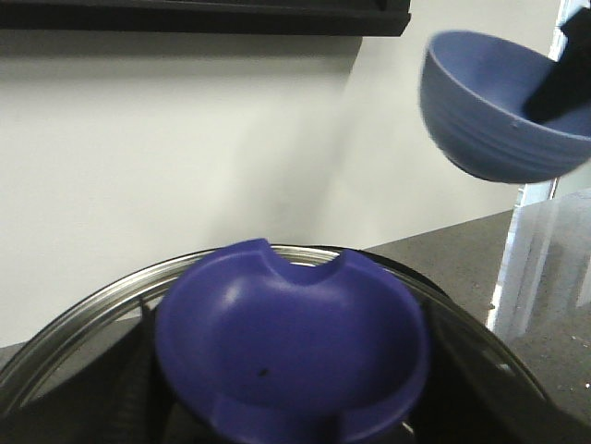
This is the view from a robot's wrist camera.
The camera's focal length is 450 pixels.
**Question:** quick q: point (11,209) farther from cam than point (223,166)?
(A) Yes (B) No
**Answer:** B

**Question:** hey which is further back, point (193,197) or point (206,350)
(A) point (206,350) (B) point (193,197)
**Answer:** B

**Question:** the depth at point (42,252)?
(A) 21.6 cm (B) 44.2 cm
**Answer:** B

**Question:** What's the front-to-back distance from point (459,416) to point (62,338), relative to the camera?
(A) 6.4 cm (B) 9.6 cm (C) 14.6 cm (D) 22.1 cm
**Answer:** A

